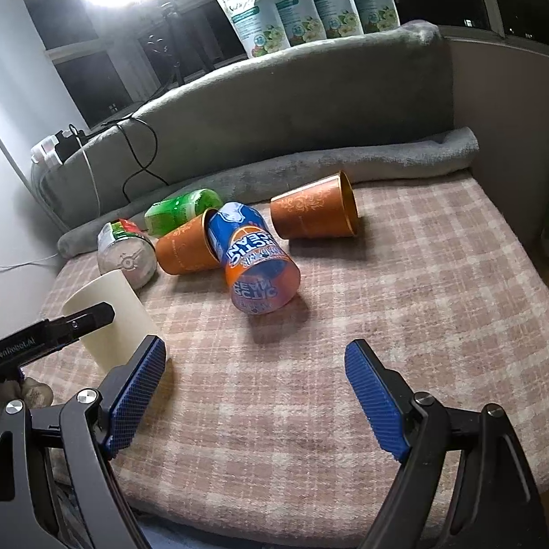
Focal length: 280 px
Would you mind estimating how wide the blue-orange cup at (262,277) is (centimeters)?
5.5
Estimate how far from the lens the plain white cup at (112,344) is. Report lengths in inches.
8.2
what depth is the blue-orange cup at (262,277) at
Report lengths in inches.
9.2
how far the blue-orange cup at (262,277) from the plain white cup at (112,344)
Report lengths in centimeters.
14.2
